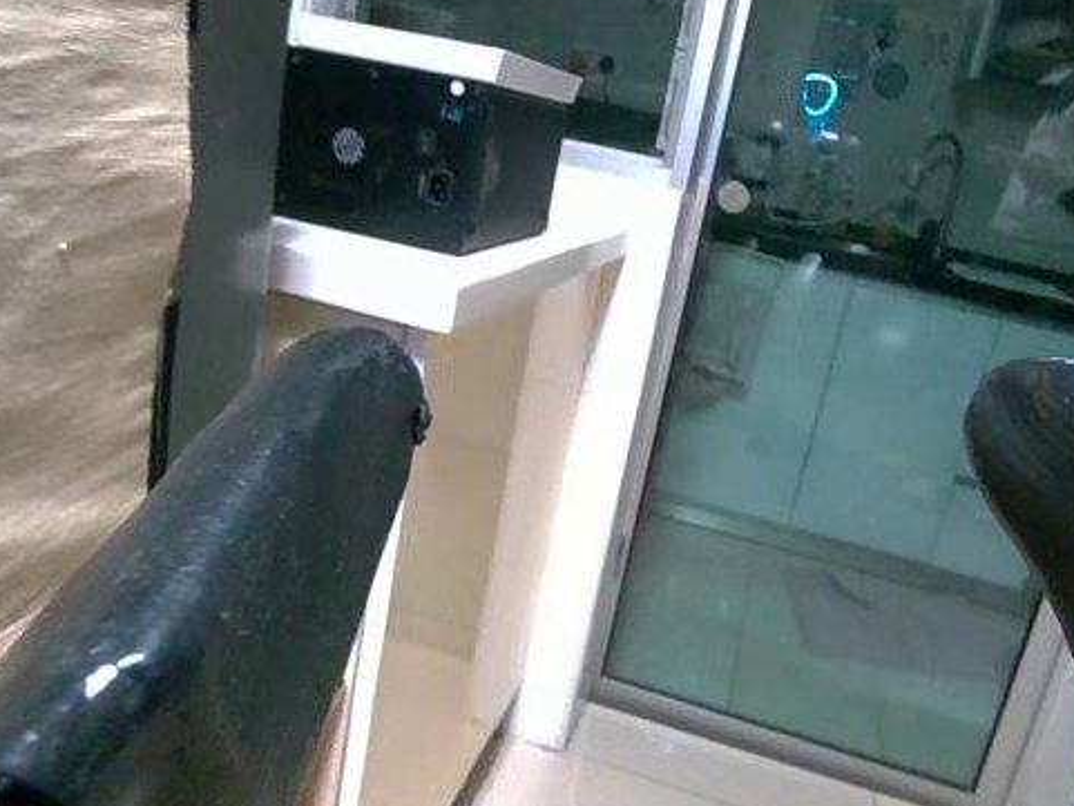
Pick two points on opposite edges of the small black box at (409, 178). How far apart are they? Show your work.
Real span ≈ 13.2 cm
Edge pixels: (398, 239), (430, 72)
Span in the image = √((430 - 398)² + (239 - 72)²) = 170 px
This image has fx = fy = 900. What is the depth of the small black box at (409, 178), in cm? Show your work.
Distance from the camera = focal length · real span / span in the image = 900 · 13.2 / 170 = 69.9 cm
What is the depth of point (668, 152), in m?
1.02
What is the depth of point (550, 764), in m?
1.13
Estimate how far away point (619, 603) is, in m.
1.28
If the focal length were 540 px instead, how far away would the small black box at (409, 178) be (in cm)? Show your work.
Distance from the camera = focal length · real span / span in the image = 540 · 13.2 / 170 = 41.9 cm
